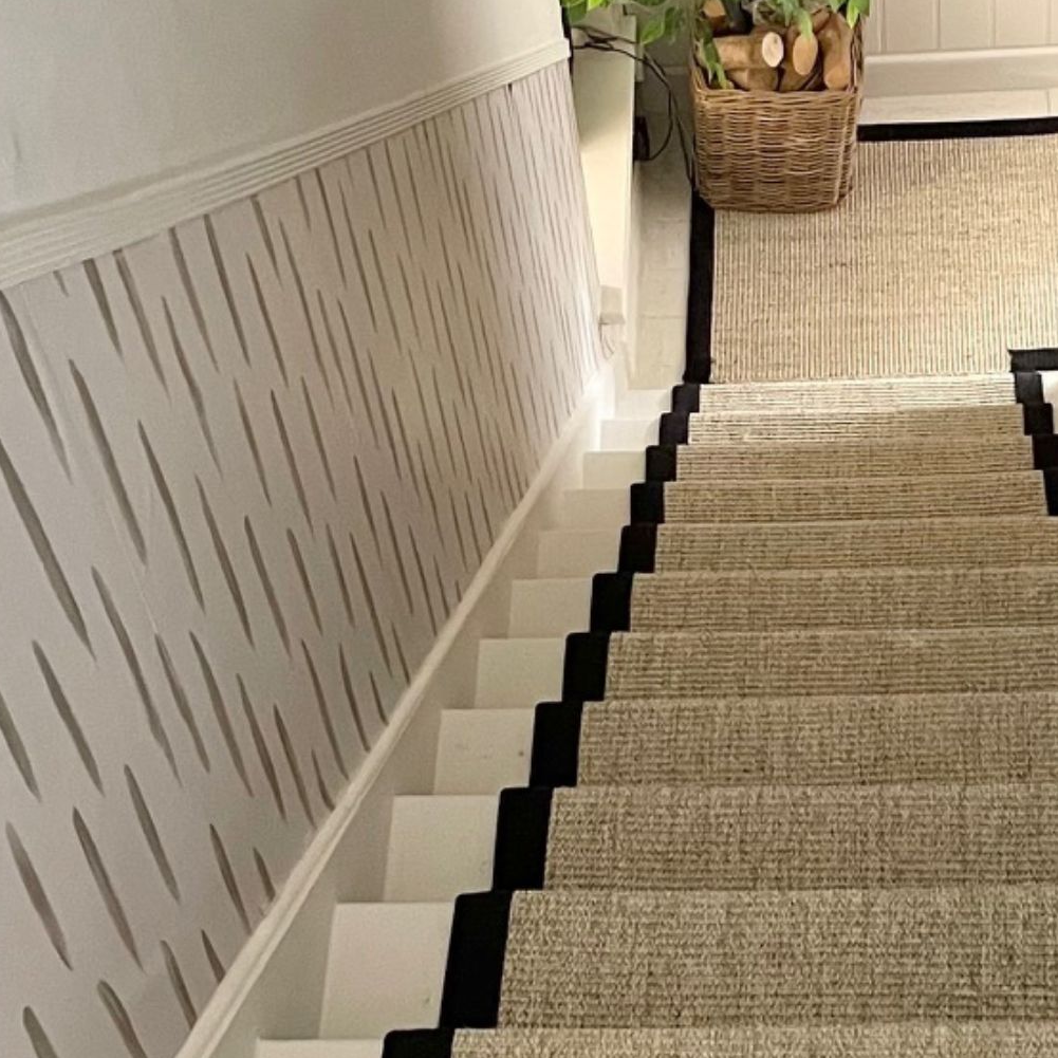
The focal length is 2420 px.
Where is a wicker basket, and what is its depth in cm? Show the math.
Position in the image: (775, 146)
Endpoints: (697, 159), (854, 130)
Size in pixels = √((854 - 697)² + (159 - 130)²) = 160 px
True size ≈ 27.5 cm
Distance from the camera = focal length × true size / size in pixels = 2420 × 27.5 / 160 = 415.9 cm
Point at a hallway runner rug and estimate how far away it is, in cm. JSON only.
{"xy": [907, 260], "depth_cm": 422.6}
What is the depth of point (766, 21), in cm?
406.5
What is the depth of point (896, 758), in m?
2.11
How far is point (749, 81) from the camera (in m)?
4.08
